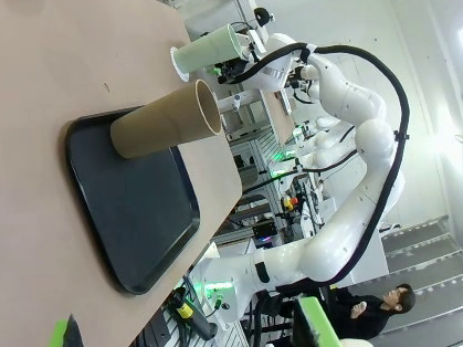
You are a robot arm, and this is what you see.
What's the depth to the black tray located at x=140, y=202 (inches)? 25.3 in
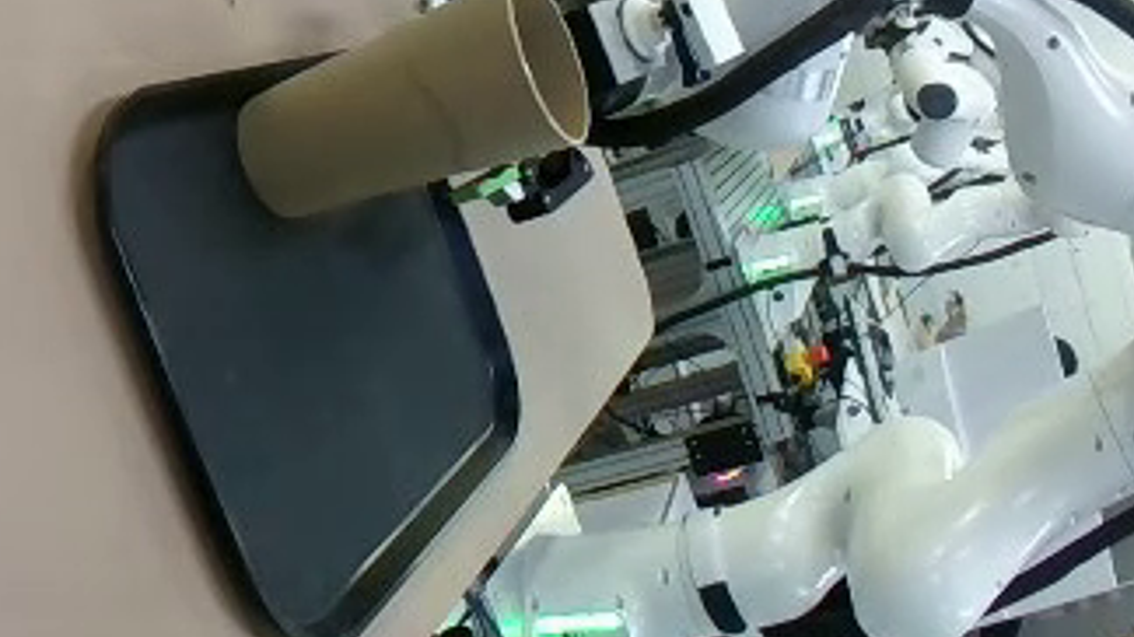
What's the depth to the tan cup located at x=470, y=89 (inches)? 21.7 in
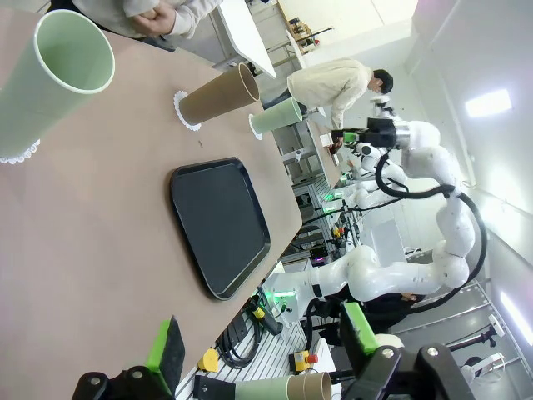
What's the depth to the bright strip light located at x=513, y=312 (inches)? 104.4 in
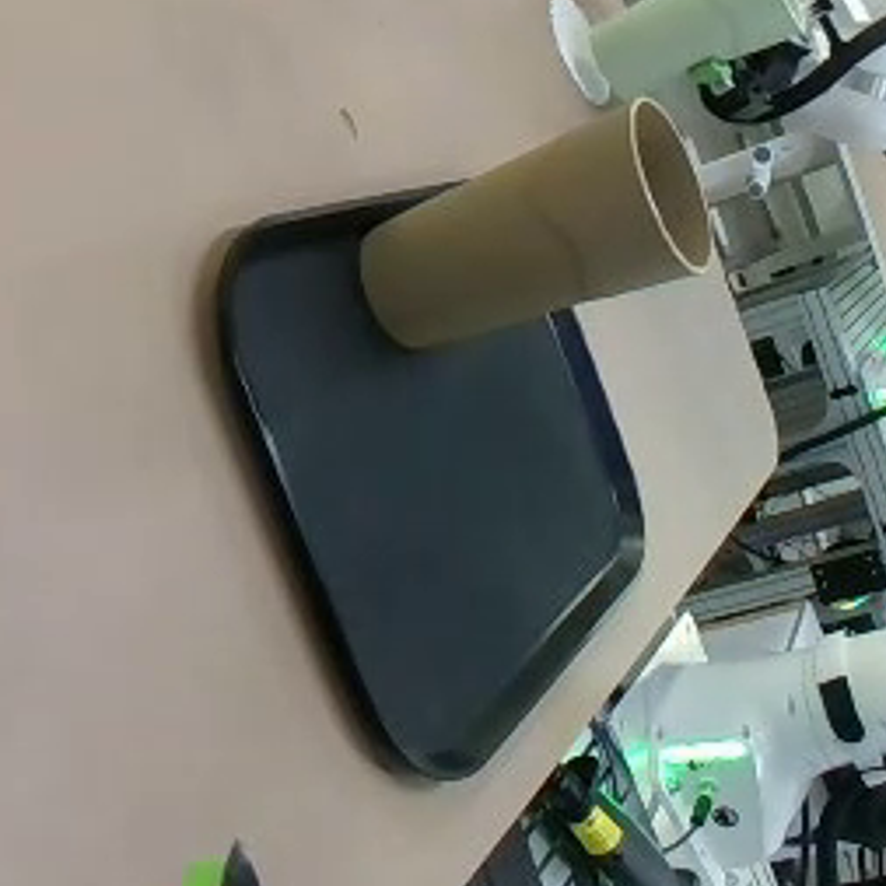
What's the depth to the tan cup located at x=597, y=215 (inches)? 21.6 in
